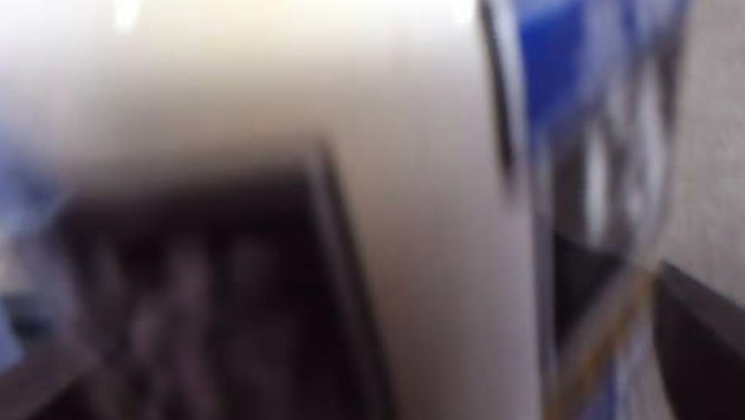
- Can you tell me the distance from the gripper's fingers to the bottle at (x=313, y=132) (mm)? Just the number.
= 85
